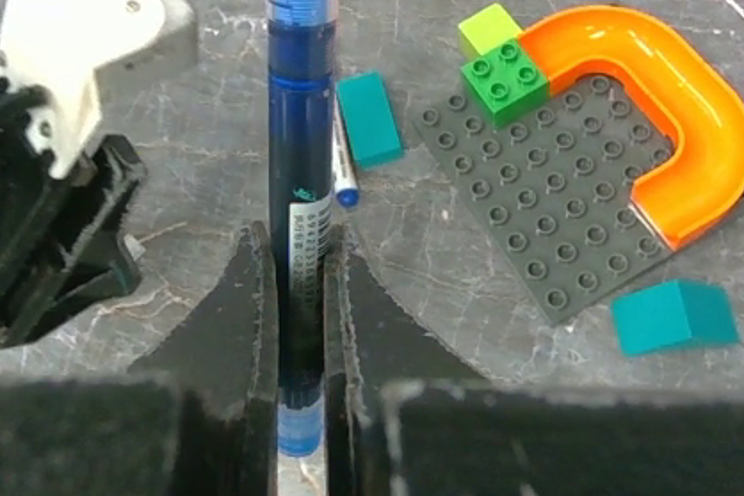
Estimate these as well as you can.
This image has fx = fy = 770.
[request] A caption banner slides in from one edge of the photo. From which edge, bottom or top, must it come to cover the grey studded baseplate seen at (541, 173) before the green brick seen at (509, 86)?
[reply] Bottom.
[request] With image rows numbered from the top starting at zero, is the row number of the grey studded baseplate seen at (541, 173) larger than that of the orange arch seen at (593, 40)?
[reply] Yes.
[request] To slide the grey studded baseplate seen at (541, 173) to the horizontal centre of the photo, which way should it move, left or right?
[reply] Left.
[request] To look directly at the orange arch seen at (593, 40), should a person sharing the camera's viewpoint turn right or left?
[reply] Right.
